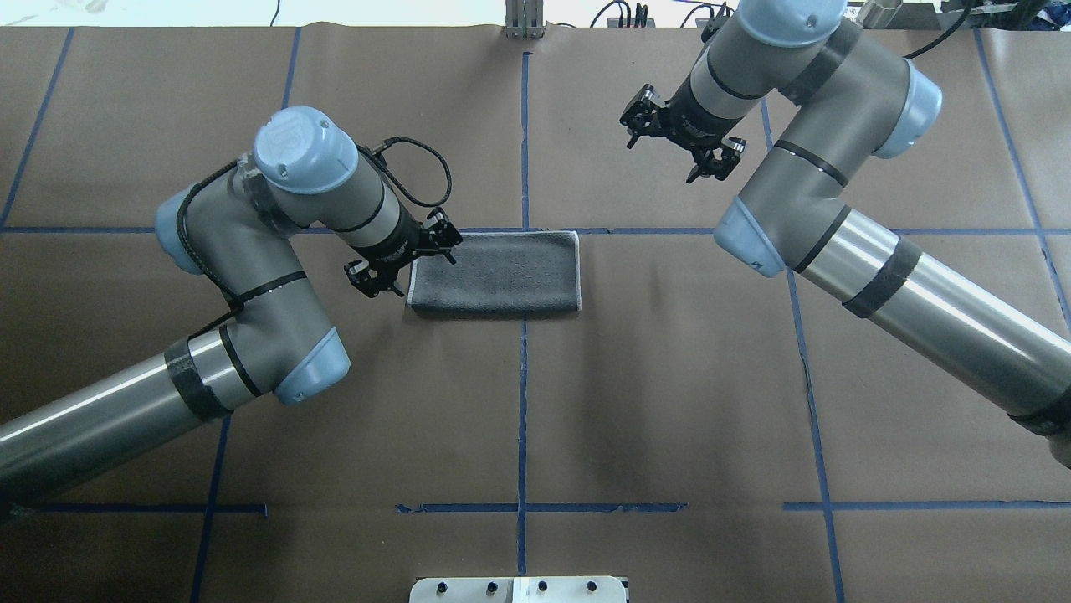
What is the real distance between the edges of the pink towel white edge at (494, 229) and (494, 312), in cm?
13.4
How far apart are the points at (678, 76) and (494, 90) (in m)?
0.32
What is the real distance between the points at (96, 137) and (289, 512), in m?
0.69
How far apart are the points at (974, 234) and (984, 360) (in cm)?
53.7
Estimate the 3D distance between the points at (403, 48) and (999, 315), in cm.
93.6
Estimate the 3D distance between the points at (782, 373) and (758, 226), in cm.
36.3
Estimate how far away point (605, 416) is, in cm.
79.8
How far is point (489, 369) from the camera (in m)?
0.82
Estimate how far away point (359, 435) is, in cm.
78.9
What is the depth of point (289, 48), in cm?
102.0
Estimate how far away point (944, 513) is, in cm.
75.9
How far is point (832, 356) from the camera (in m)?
0.83
